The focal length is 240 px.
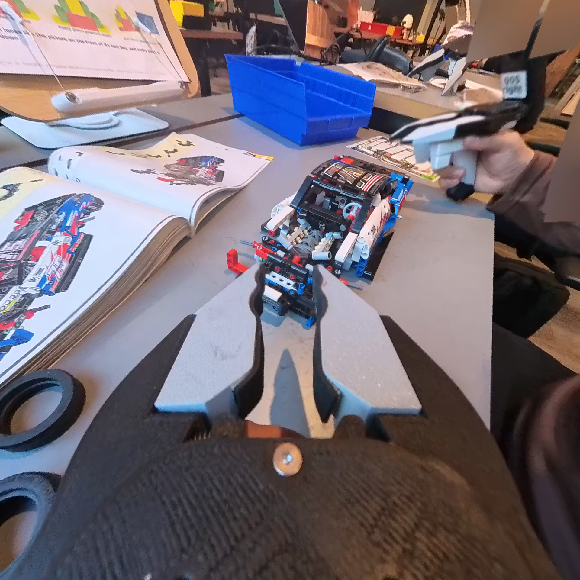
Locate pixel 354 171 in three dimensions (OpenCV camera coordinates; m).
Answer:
(0.073, -0.133, 0.273)

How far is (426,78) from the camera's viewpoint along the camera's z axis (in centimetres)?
73.5

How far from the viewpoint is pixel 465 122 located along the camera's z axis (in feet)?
1.023

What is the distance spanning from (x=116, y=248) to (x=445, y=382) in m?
0.247

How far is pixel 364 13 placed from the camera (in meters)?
3.945

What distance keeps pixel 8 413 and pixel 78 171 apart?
26.1 cm

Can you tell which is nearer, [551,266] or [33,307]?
[33,307]

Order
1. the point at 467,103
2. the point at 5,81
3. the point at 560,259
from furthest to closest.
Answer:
the point at 467,103
the point at 560,259
the point at 5,81

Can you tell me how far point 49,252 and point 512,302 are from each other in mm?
1049

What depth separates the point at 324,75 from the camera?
1.982ft

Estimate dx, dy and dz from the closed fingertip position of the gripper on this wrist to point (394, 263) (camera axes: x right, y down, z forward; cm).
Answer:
(12.3, -1.6, 13.4)

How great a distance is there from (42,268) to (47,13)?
0.351 metres

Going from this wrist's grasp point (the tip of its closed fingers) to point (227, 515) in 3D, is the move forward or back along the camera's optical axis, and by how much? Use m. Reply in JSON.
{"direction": "back", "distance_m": 0.110}

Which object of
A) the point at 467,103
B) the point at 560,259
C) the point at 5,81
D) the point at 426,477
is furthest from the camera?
the point at 467,103

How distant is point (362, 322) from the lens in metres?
0.090

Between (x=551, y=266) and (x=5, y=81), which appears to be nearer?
(x=5, y=81)

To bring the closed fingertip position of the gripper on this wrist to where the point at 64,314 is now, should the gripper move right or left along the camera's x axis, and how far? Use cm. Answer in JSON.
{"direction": "left", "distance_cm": 16.0}

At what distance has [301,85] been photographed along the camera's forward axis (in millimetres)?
431

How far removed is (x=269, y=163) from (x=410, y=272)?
311 millimetres

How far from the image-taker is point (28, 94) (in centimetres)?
29.0

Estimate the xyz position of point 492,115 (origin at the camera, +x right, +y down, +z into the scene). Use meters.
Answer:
(0.262, -0.225, 0.314)

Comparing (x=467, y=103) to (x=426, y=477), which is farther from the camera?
(x=467, y=103)

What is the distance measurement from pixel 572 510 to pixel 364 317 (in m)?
0.240

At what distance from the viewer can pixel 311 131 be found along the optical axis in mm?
484

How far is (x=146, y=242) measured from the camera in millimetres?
212

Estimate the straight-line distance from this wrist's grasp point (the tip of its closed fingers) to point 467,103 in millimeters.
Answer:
745

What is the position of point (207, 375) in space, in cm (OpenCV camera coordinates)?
(-2.4, 2.5, 7.1)
